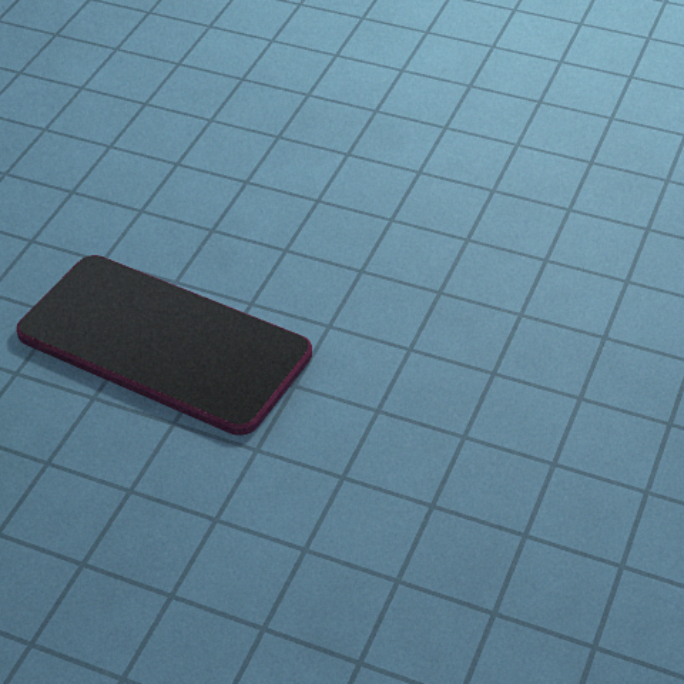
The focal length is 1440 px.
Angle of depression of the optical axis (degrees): 46
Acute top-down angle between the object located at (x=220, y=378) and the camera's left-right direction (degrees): 29
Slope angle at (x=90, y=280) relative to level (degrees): 0
